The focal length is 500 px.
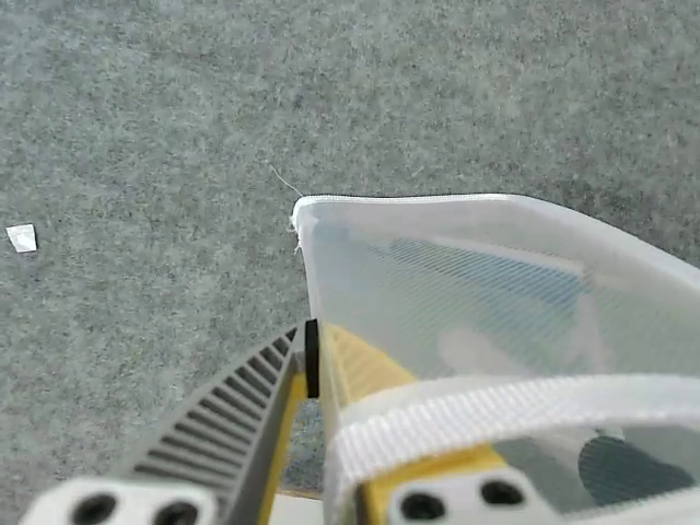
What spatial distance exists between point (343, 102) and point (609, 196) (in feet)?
0.54

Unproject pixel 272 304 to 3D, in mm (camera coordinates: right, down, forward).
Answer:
(-36, 26, 276)

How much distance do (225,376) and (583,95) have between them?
28.8cm

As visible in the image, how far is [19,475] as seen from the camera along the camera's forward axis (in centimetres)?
26.3

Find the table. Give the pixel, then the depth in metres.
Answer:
(132,131), 0.272 metres

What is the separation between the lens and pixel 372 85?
11.16 inches

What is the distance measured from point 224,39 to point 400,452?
26.6 cm

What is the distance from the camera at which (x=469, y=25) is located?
28.9cm

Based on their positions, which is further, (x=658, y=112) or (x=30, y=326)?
(x=658, y=112)

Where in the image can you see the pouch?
(470, 296)

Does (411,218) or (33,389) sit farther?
(33,389)

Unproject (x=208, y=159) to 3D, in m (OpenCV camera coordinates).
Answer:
(-0.071, -0.054, 0.275)

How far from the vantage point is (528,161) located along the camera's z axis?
0.29 meters

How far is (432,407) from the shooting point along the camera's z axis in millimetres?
73

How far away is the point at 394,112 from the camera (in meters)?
0.28

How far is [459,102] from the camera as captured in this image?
28.8cm

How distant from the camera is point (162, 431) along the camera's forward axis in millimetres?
72

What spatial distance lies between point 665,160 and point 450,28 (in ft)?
0.49

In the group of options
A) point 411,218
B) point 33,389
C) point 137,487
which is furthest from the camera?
point 33,389
